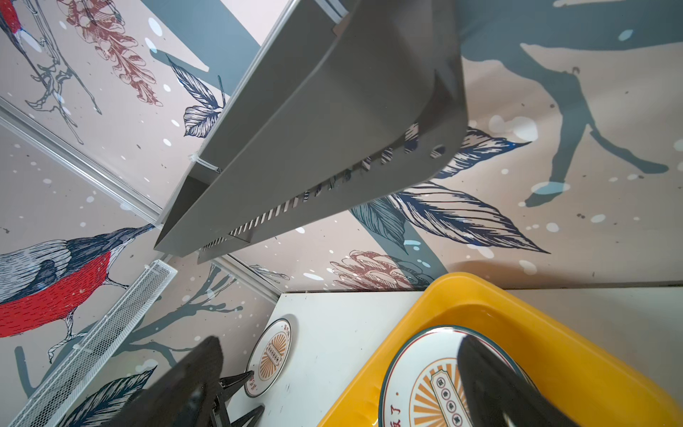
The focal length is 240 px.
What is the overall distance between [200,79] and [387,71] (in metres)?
0.348

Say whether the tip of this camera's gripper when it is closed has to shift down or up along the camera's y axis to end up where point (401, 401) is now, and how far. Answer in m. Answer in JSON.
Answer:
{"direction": "down", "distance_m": 0.187}

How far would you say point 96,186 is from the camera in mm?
620

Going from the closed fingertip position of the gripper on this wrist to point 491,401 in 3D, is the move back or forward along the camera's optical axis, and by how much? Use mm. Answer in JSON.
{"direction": "back", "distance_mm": 18}

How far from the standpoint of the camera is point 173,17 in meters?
0.272

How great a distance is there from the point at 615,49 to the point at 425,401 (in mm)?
366

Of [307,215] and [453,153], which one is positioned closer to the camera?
[453,153]

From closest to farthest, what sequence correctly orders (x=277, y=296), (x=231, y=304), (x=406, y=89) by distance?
(x=406, y=89) → (x=231, y=304) → (x=277, y=296)

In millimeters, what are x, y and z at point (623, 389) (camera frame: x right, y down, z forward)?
(246, 146, 208)

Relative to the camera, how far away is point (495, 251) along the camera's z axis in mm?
345

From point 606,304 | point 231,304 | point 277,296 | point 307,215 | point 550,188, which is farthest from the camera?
point 277,296

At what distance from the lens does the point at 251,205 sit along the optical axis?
0.147 meters

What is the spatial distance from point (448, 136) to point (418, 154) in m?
0.013

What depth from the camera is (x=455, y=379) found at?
0.965 feet

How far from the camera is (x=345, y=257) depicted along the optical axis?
52.1 cm

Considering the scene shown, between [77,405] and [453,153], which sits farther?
[77,405]

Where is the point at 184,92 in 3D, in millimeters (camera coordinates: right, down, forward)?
(-229, -161, 351)

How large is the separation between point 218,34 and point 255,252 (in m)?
0.528

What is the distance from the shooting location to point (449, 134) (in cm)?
9.5

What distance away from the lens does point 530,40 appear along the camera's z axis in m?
0.178

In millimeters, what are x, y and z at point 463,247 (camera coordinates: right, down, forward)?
(187, 54, 364)

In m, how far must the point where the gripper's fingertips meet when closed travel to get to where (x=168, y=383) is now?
0.055

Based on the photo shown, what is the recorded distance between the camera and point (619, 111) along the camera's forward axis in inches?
7.42

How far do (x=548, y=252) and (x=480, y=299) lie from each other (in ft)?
0.331

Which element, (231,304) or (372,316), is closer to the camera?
(372,316)

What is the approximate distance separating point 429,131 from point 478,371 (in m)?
0.085

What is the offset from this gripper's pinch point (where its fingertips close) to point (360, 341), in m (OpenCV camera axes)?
(0.042, 0.195, 0.383)
